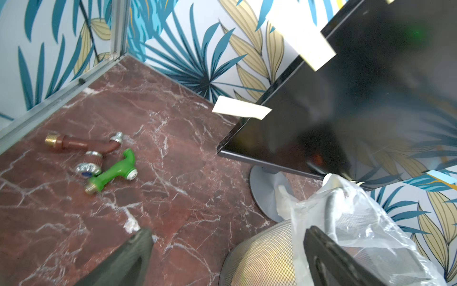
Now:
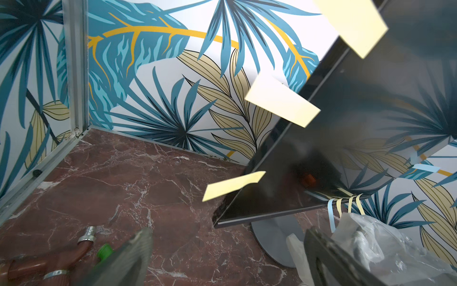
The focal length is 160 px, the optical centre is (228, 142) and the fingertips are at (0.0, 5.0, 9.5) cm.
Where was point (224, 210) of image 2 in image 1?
[228, 140]
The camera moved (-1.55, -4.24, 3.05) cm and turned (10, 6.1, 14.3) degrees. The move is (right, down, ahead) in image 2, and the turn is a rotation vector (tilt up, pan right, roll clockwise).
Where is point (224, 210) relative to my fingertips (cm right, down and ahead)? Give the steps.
In image 1: (228, 140)
Lens distortion: small, but non-square pixels can throw off triangulation
Depth by eye ≈ 21.3 cm
Right of the camera ≈ -0.5 cm
Down from the camera ≈ 8.4 cm
From the fingertips = (right, down, depth) − fingertips = (-0.5, 8.4, 21.3) − (0.0, 5.0, 9.5) = (-0.5, 3.4, 11.8) cm
If I closed now, would that point be between the fingertips? no
